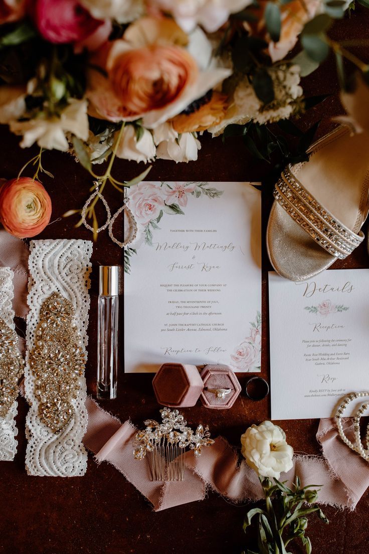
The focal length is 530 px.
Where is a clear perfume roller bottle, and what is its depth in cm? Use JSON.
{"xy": [107, 331], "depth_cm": 48.1}
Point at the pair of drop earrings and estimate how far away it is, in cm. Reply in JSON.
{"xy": [110, 217], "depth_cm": 48.6}
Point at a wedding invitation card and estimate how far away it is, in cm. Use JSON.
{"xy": [194, 277], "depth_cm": 49.2}
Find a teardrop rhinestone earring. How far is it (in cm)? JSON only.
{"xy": [132, 220], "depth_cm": 48.5}
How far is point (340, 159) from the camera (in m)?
0.47
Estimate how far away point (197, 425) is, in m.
0.50
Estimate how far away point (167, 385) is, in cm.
46.6
